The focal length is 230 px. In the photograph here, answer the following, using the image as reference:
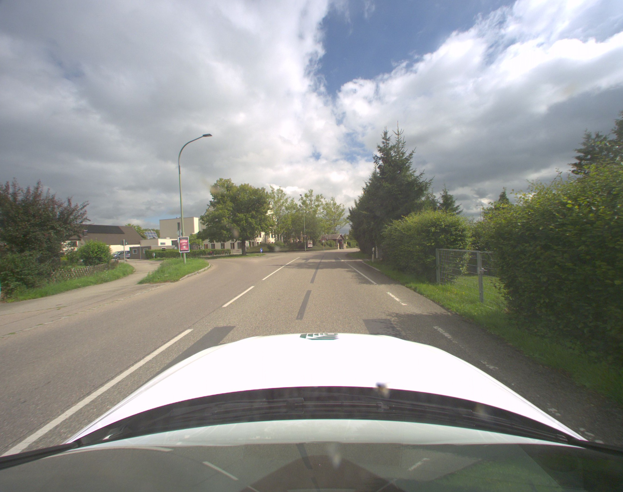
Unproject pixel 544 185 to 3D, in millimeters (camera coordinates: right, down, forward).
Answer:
(4365, -1123, 4454)

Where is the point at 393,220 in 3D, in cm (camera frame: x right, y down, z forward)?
(416, -128, 1252)

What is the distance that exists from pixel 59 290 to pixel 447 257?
1654 centimetres

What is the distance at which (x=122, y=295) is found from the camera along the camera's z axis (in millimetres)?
7722

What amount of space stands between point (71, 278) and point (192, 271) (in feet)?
20.2

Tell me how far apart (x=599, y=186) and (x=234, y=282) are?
32.7ft

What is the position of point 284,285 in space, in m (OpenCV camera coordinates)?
(-1.18, 1.50, 8.74)

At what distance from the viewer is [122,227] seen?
203 feet

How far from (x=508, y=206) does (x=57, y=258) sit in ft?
56.0

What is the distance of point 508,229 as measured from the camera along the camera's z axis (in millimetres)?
3878

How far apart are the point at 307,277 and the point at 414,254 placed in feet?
15.1

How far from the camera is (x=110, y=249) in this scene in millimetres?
16642

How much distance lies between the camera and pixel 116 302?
6749 millimetres

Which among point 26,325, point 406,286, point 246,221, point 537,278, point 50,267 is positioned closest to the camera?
point 537,278

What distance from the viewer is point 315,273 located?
11.7 m

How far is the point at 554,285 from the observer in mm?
3410

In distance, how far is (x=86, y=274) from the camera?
532 inches

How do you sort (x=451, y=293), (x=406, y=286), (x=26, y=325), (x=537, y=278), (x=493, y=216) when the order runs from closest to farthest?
(x=537, y=278) → (x=493, y=216) → (x=26, y=325) → (x=451, y=293) → (x=406, y=286)

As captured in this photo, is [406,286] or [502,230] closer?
[502,230]

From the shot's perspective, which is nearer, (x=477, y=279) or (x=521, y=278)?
(x=521, y=278)

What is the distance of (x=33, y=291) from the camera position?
9.72m

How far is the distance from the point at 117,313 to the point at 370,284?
286 inches
